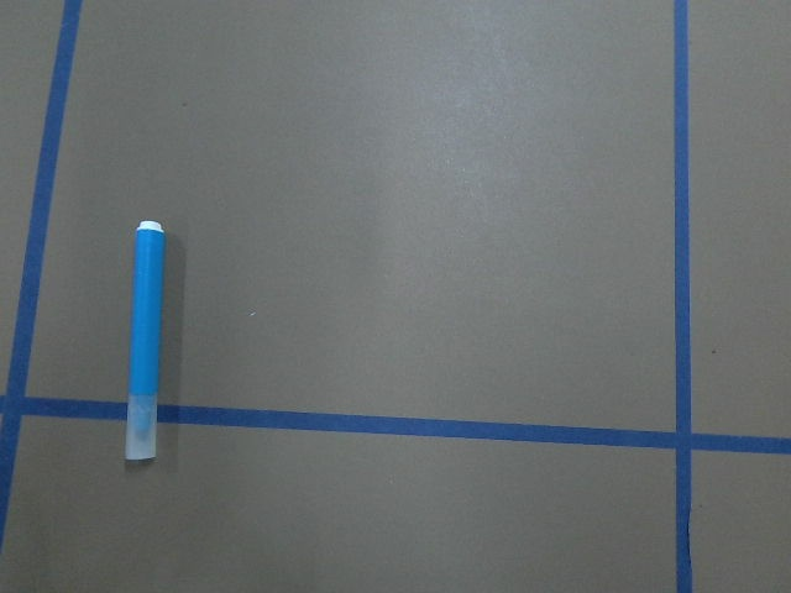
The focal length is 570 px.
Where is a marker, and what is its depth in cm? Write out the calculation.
Position in the image: (150, 243)
Endpoints: (140, 458), (151, 221)
Apparent size = sqrt((151 - 140)^2 + (458 - 221)^2) = 237 px
True size ≈ 13.2 cm
Distance = focal length * true size / apparent size = 570 * 13.2 / 237 = 31.7 cm
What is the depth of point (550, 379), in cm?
34.9
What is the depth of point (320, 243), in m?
0.35
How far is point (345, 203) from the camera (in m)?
0.35
